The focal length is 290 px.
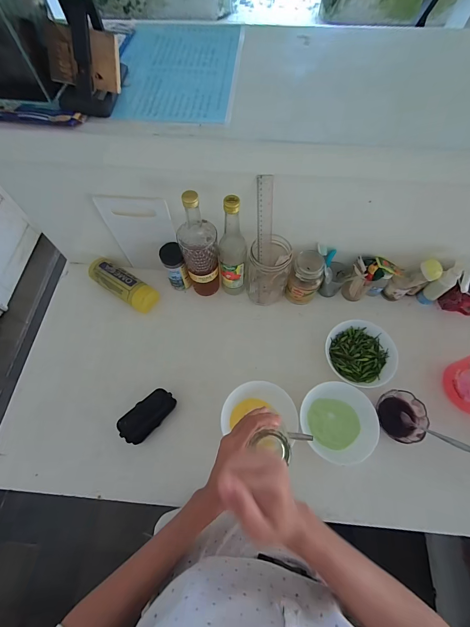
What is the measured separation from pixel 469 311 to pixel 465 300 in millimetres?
26

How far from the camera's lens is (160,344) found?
25.63 inches

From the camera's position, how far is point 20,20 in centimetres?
36.4

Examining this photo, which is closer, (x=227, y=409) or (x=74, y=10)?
(x=74, y=10)

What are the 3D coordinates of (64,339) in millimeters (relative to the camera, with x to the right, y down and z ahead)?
(-398, 60, 667)

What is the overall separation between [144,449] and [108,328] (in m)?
0.282

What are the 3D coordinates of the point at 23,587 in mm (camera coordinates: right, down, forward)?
(-786, 1017, 1061)

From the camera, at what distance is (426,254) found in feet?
1.970

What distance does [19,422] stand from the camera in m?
0.583

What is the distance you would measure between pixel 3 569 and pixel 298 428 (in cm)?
133.5

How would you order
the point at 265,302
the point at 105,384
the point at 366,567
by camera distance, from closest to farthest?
the point at 366,567 < the point at 105,384 < the point at 265,302

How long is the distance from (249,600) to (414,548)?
121.4 centimetres

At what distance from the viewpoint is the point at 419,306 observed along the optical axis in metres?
0.689

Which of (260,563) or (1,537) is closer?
(260,563)

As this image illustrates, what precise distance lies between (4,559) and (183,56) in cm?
168.0

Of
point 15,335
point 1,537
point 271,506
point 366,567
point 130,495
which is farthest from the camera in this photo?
point 15,335

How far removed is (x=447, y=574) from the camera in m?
0.989

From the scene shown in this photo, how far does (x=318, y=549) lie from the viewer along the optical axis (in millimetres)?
258

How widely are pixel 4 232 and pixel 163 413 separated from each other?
1.482 metres

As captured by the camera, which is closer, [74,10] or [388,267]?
[74,10]

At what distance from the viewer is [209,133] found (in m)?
0.421

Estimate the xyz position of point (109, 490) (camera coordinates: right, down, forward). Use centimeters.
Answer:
(-23.8, 33.5, 54.0)

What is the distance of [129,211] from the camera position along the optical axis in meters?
0.572
